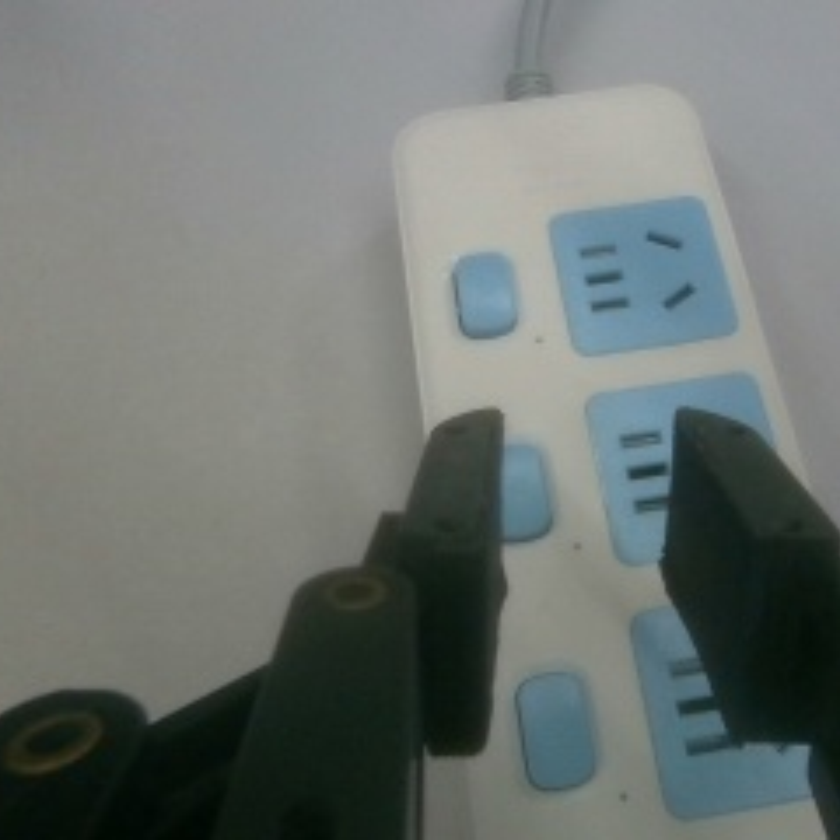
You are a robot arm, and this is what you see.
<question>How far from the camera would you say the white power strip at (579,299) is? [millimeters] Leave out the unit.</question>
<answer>157</answer>
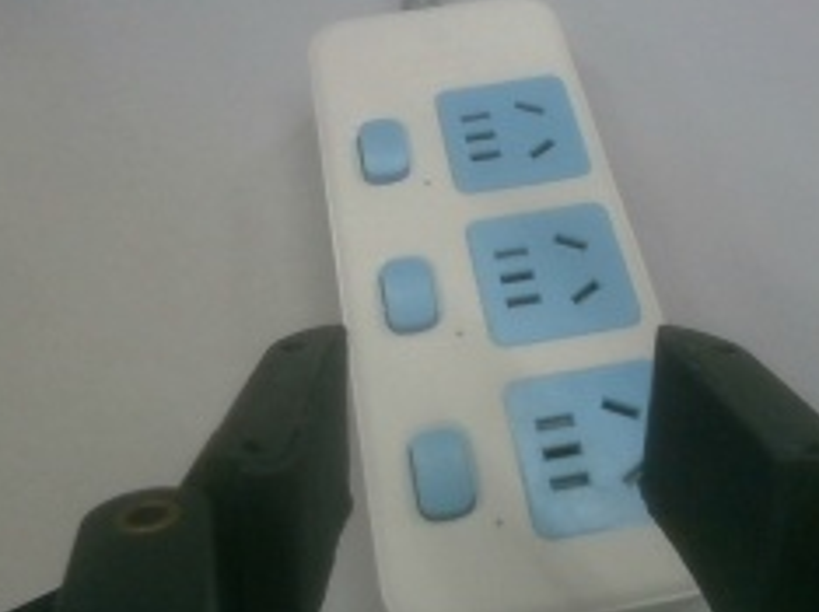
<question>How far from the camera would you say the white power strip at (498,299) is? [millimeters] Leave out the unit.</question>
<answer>173</answer>
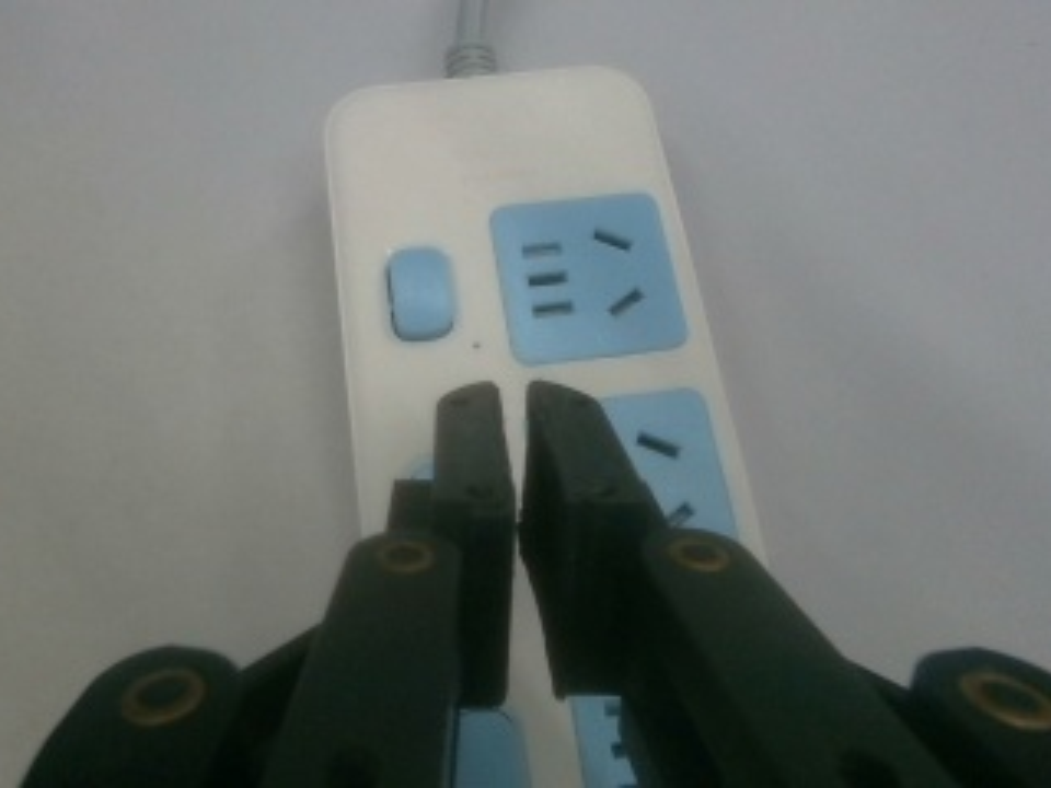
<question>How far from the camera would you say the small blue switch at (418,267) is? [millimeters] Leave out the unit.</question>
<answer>139</answer>
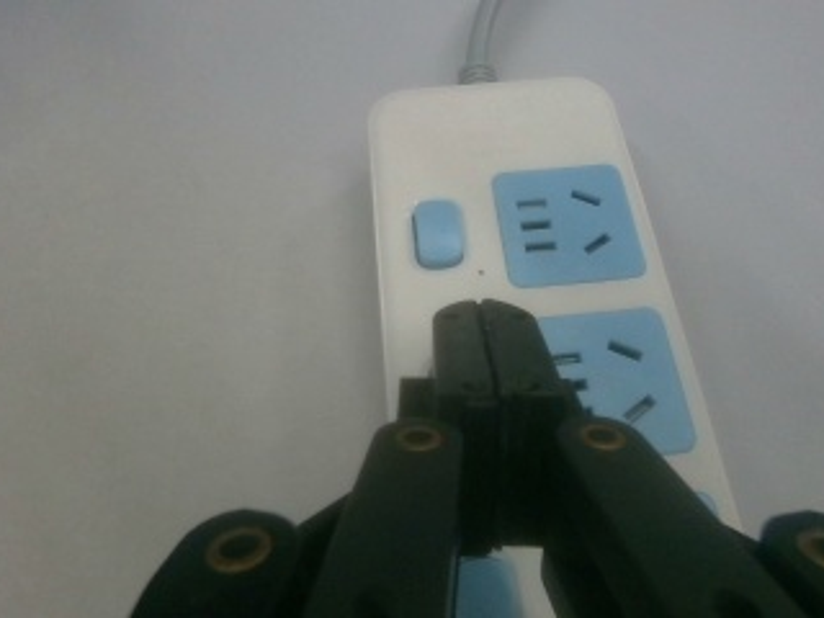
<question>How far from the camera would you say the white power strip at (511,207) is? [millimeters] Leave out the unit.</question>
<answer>145</answer>
